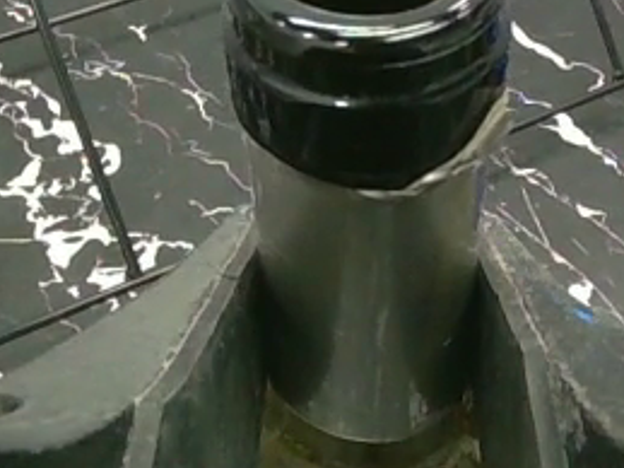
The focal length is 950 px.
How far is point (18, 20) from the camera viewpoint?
547mm

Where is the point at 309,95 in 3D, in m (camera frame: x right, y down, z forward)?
(0.000, -0.013, 0.085)

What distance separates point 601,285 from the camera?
409mm

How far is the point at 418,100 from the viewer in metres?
0.09

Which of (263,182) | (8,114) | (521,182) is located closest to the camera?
(263,182)

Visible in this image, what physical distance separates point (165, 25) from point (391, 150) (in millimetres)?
469

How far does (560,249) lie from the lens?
0.42 meters

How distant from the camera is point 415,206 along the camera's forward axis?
9.6 centimetres

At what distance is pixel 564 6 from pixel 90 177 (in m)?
0.28

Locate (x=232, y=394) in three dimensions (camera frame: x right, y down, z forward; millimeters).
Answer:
(-7, 14, 87)

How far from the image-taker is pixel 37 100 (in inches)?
19.84

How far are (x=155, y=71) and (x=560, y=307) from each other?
0.43 metres

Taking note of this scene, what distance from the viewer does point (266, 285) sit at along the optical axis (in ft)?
0.38

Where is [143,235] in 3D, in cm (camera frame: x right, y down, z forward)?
(-7.7, 0.0, 44.4)

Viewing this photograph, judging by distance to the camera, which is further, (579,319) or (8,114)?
(8,114)

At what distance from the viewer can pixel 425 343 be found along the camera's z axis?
11.6 centimetres

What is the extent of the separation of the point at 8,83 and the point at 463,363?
1.482ft

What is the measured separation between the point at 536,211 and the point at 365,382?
0.33m

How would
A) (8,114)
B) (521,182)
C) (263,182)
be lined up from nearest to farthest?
(263,182)
(521,182)
(8,114)

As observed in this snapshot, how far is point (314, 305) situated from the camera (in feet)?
0.36

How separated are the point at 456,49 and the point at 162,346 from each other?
0.129 feet
